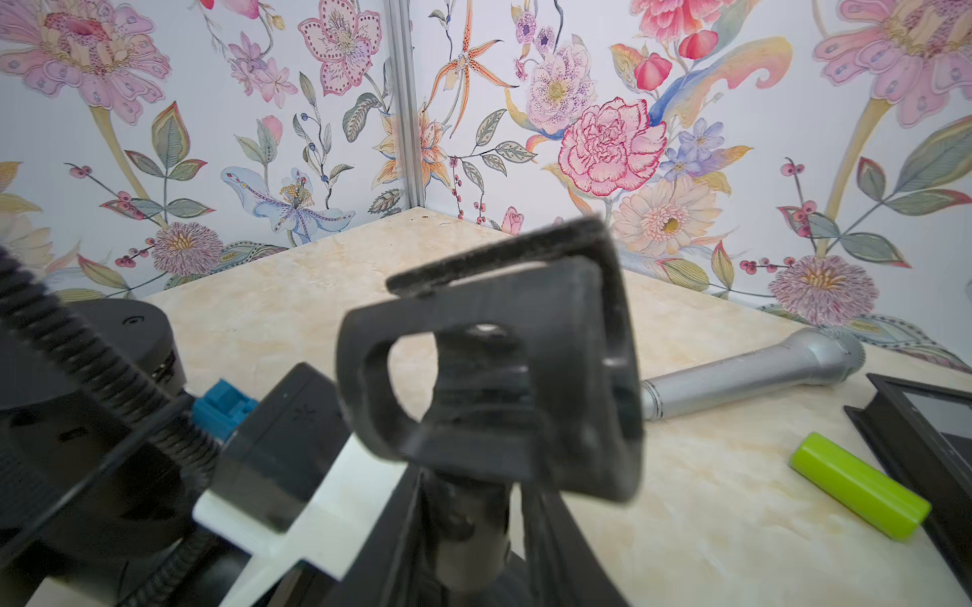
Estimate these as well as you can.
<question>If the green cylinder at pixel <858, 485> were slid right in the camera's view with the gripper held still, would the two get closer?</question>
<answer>no</answer>
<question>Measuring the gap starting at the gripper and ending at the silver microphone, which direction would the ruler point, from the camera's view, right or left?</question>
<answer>right</answer>
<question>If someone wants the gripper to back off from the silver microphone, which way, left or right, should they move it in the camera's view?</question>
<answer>left</answer>
